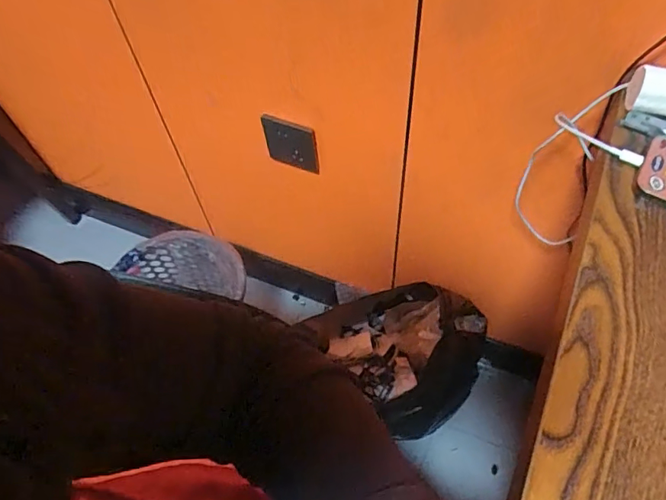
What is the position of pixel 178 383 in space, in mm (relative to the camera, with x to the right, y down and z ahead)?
(-82, 73, 271)

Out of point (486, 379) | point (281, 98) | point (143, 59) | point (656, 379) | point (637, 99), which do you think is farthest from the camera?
point (486, 379)

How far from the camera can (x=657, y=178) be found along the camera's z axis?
1.162 ft

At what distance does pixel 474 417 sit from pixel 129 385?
84.3 centimetres

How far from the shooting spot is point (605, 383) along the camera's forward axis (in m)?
0.285

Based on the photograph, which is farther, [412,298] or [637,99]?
[412,298]

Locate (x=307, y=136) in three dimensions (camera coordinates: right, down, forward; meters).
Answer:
(-0.033, -0.167, 0.764)

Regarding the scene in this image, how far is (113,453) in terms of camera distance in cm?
26.6

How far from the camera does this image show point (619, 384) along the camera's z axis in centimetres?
28.4

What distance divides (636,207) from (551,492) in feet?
0.740

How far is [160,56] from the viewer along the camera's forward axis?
0.770 metres

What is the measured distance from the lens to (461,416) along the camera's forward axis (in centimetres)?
95.7

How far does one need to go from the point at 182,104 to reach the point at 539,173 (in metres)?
0.564

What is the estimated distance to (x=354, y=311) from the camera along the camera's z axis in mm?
921

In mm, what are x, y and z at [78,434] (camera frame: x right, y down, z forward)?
(-129, 96, 261)

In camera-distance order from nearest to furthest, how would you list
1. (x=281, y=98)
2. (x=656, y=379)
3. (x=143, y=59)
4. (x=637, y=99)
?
(x=656, y=379) < (x=637, y=99) < (x=281, y=98) < (x=143, y=59)

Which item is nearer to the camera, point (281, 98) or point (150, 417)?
point (150, 417)

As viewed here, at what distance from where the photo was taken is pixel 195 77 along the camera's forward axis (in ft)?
2.508

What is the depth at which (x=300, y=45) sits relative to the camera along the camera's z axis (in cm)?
57.3

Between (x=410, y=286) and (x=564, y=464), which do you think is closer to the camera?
(x=564, y=464)

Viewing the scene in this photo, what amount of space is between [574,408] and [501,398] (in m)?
0.734

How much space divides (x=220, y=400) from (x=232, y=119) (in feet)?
2.042

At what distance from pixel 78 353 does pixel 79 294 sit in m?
0.032
